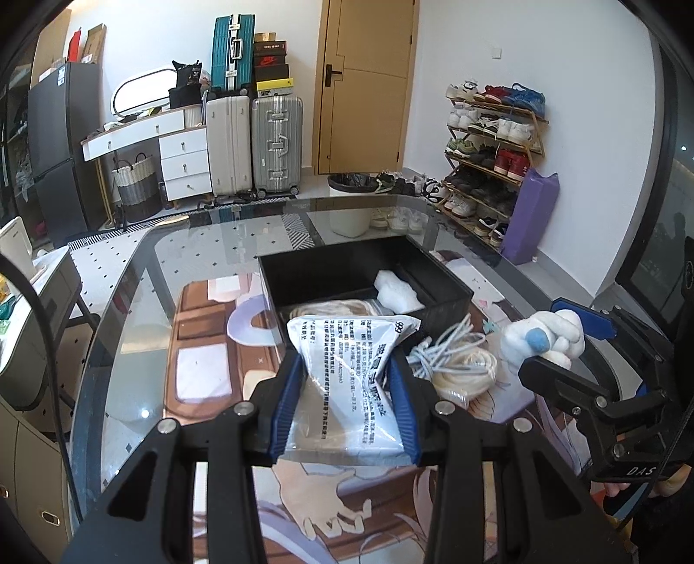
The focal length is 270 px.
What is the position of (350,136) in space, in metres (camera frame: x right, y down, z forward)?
(0.042, -1.396, 2.159)

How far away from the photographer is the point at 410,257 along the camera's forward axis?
307 mm

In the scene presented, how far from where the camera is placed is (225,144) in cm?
144.0

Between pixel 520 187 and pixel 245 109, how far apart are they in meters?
1.71

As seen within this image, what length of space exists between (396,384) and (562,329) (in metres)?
0.10

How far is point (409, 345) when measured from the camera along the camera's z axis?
231 mm

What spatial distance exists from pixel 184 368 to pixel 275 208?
42.5 cm

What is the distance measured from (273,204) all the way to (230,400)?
471mm

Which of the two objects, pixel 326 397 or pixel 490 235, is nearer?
pixel 326 397

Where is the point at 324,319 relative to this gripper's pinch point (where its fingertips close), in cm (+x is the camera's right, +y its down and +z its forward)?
(-1.0, -2.0, -0.3)

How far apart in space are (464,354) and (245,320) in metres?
0.23

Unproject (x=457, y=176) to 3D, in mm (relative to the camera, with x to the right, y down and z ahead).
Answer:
(791, -791, 1653)

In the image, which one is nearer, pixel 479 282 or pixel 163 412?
pixel 163 412

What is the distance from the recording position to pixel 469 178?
1.58m

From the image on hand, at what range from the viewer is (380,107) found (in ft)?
6.72

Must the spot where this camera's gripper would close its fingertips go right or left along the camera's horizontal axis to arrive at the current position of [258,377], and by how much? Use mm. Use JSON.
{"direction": "left", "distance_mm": 80}

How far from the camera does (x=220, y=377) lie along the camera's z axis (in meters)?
0.22

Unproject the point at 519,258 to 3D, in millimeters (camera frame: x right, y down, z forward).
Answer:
(1008, -175, 1305)

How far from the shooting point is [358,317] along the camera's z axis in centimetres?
12.6

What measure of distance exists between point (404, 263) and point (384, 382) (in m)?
0.23

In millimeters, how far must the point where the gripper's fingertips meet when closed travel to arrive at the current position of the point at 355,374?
20

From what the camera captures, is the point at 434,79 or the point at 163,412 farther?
the point at 434,79

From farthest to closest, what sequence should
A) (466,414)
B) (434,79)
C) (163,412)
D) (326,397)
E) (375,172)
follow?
(375,172) > (434,79) > (163,412) > (326,397) > (466,414)

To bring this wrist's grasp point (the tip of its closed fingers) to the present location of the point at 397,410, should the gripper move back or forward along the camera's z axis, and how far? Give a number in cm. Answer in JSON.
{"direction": "back", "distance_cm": 3.4}

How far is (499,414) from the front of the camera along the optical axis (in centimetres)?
20.4

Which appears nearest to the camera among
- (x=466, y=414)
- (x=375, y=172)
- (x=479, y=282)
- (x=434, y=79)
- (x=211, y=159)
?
(x=466, y=414)

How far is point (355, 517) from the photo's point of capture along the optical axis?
136 millimetres
